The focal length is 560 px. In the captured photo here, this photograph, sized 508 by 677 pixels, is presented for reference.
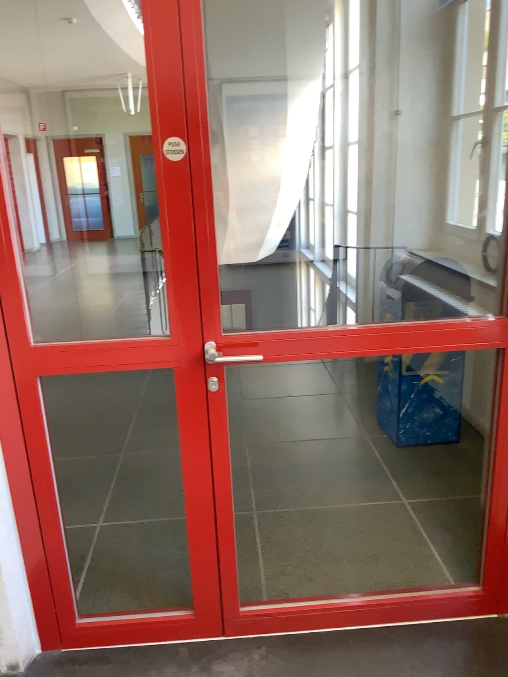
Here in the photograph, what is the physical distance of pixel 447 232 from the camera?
140 inches

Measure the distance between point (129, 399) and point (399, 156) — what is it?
2863 mm

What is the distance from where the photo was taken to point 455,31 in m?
3.38

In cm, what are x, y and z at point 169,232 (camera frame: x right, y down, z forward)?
(-23, -27, 157)

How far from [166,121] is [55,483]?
2040mm

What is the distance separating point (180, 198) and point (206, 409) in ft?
2.09

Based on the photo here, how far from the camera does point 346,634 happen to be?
1.92 metres

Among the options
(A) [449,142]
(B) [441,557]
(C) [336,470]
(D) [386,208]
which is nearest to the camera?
(B) [441,557]

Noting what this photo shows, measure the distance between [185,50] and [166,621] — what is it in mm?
1793

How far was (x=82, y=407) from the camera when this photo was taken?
3.91m

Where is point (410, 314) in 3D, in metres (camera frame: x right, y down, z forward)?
(0.87, -0.09, 3.11)

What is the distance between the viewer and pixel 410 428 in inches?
126

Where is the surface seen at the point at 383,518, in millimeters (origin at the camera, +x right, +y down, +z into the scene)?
(599, 859, 2578)

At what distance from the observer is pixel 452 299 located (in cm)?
291

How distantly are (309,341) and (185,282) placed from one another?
0.41 metres

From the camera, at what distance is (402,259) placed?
3.14m

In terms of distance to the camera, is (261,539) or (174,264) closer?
(174,264)

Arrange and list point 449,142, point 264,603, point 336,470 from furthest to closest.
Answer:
1. point 449,142
2. point 336,470
3. point 264,603

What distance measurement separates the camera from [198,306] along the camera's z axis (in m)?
1.62

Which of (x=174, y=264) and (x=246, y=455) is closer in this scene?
(x=174, y=264)

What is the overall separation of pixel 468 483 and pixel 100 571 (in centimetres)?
179

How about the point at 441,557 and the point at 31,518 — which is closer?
the point at 31,518

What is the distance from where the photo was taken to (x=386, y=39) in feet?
14.2
